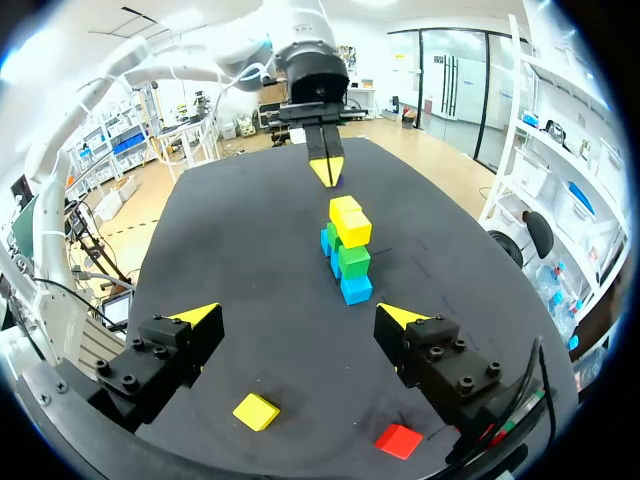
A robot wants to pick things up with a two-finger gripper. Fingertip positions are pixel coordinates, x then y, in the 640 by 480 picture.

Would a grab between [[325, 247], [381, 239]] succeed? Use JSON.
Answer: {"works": true}

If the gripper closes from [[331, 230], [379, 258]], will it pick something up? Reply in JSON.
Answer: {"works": false, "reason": "finger_hits_object"}

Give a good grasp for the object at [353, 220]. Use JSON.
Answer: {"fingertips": [[318, 241], [380, 233]]}

